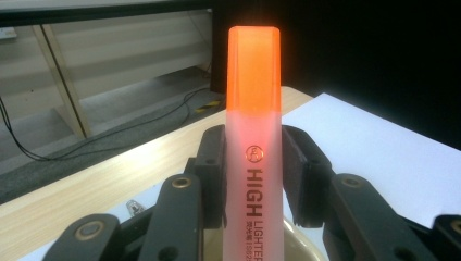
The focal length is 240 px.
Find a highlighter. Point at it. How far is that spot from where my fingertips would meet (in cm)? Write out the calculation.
Where the fingertips would meet: at (252, 144), depth: about 11.2 cm
Highlighter: at (253, 227), depth: about 7.7 cm
Forward = object depth - fingertip depth = 7.7 - 11.2 = -3.5 cm
Right of the fingertips: about -0.3 cm
Down from the fingertips: about 2.5 cm
Total distance = sqrt(forward^2 + right^2 + down^2) = sqrt((-3.5)^2 + (-0.3)^2 + 2.5^2) = 4.3 cm
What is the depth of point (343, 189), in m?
0.064
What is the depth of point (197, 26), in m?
1.586
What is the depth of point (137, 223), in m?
0.065
